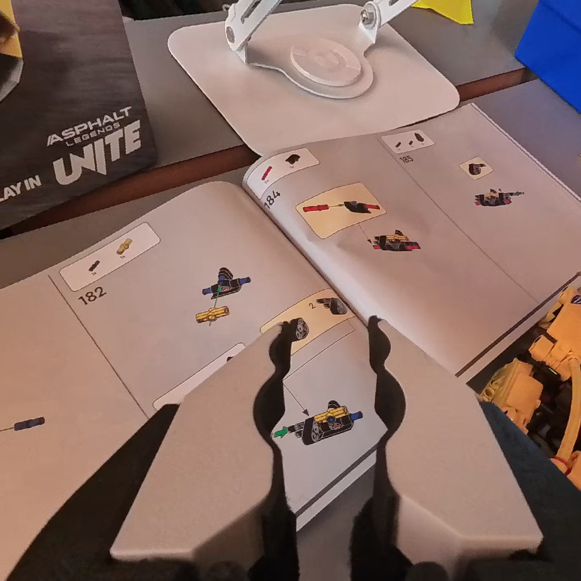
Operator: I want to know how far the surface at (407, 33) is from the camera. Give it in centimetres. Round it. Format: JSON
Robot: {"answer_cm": 45}
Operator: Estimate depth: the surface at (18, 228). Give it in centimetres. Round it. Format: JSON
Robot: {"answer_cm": 26}
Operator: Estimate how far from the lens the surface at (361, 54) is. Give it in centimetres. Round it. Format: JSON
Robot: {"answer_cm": 40}
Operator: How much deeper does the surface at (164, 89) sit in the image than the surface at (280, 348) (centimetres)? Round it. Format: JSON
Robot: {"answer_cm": 22}
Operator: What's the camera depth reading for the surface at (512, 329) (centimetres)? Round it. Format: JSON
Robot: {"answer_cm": 23}
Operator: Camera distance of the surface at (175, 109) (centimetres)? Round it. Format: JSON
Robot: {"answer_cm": 33}
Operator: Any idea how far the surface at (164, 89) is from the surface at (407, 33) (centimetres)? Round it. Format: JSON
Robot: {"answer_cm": 27}
